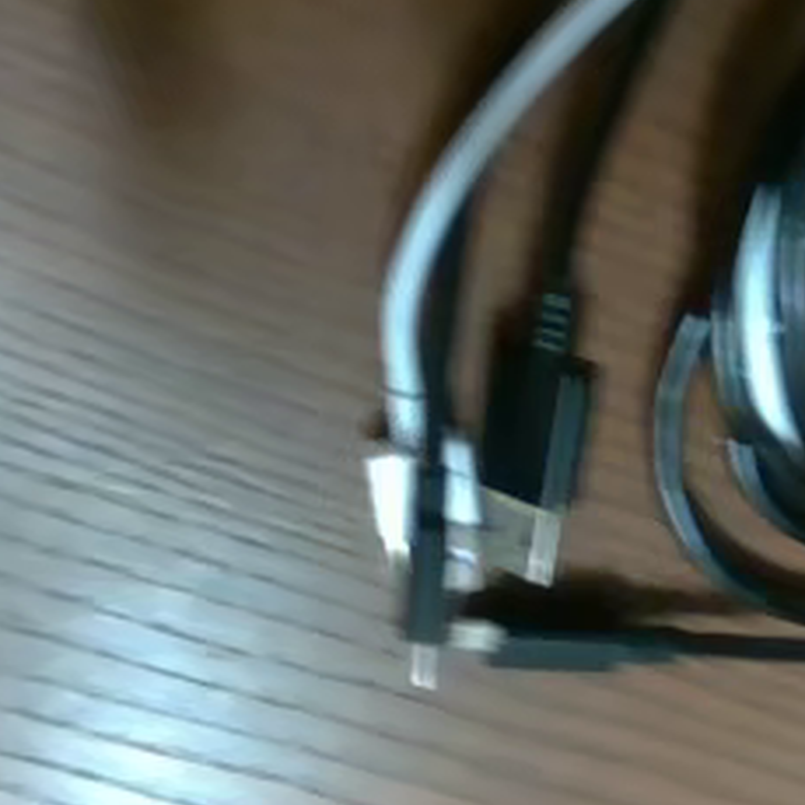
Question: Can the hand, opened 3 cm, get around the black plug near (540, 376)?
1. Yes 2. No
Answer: 1.

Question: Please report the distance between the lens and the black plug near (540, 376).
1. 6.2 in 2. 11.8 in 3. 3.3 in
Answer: 1.

